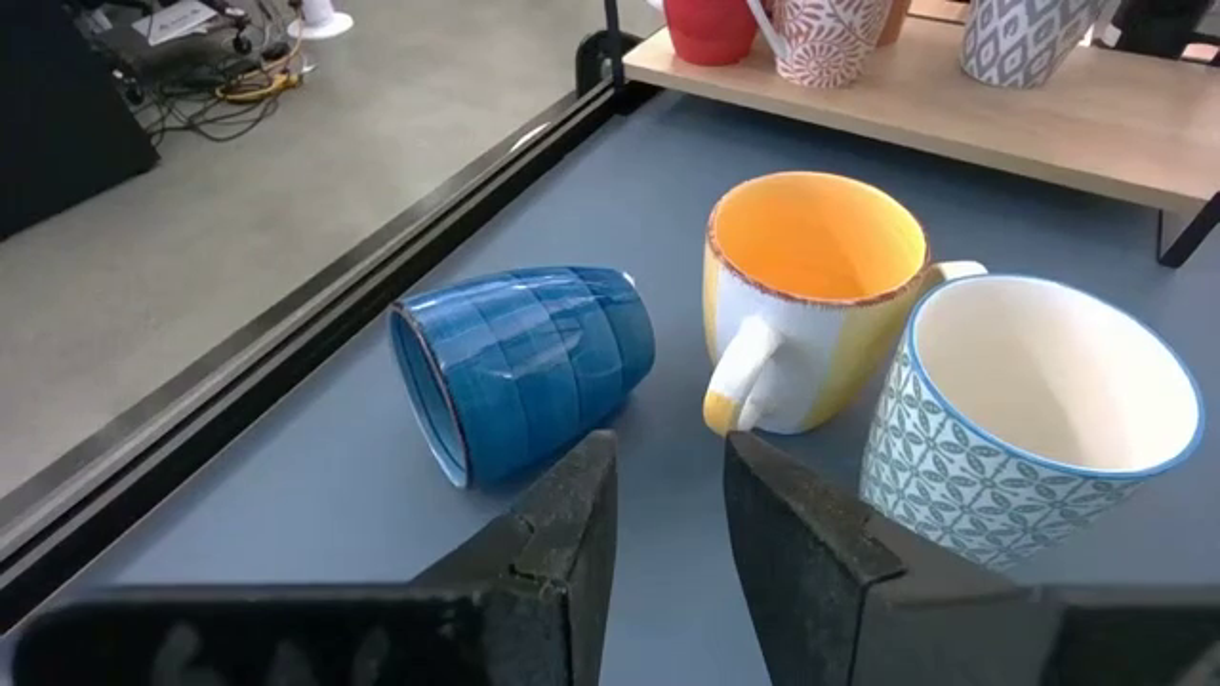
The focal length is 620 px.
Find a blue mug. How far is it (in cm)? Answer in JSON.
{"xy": [523, 343], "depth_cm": 24.1}
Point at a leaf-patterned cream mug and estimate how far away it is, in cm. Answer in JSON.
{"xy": [1039, 408], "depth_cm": 23.5}
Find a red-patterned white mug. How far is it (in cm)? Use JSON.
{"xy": [824, 31], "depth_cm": 41.6}
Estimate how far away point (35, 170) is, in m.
1.984
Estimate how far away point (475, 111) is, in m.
2.443
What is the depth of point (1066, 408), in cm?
22.8
